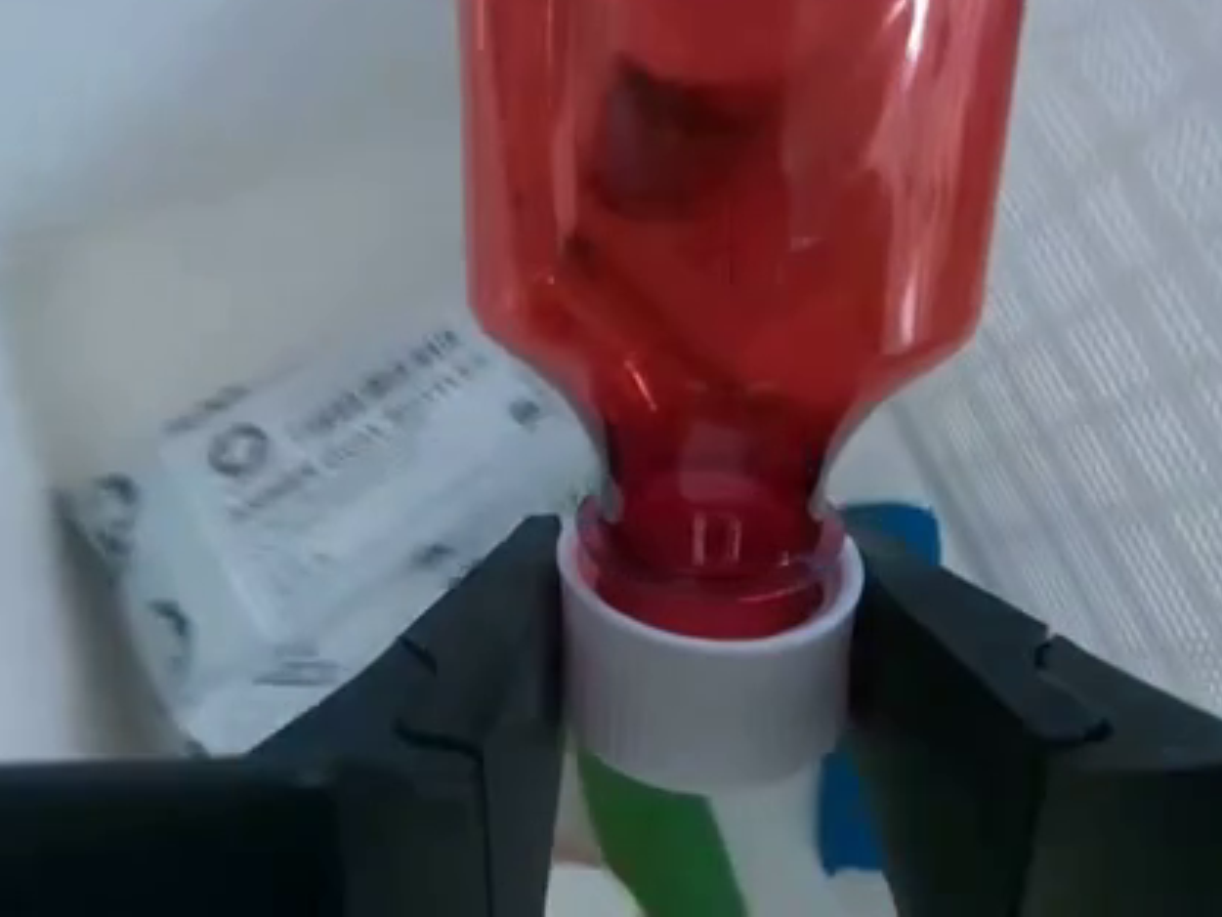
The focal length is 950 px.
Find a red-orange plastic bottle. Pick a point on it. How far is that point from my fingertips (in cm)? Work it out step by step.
Where the fingertips would meet: pixel (703, 557), depth ≈ 10.9 cm
Red-orange plastic bottle: pixel (739, 19), depth ≈ 6.5 cm
Forward = object depth - fingertip depth = 6.5 - 10.9 = -4.4 cm
Right of the fingertips ≈ -0.2 cm
Down from the fingertips ≈ -4.5 cm
Straight-line distance = √(forward² + right² + down²) = √((-4.4)² + (-0.2)² + (-4.5)²) = 6.3 cm
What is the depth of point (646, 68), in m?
0.07
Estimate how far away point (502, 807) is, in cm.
6.8
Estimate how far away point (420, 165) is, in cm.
33.7
